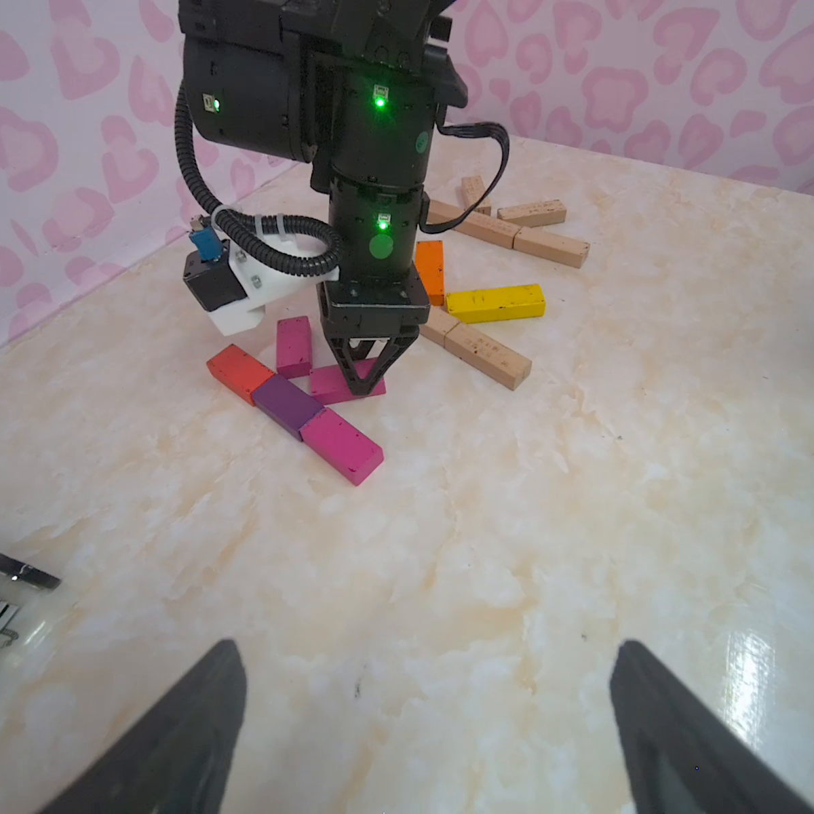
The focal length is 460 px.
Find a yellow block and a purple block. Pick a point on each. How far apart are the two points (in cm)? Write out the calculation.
Yellow block: pixel (519, 300), depth ~ 42.6 cm
Purple block: pixel (285, 402), depth ~ 36.5 cm
Offset in the image plane ~ 21.9 cm
Depth offset = 42.6 - 36.5 = 6.1 cm
Total distance = sqrt(offset in the image plane**2 + depth offset**2) = sqrt(21.9**2 + 6.1**2) = 22.7 cm
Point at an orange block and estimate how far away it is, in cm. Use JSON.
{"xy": [235, 365], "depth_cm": 39.4}
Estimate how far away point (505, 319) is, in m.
0.432
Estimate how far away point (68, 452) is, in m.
0.363
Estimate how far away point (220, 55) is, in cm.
21.9
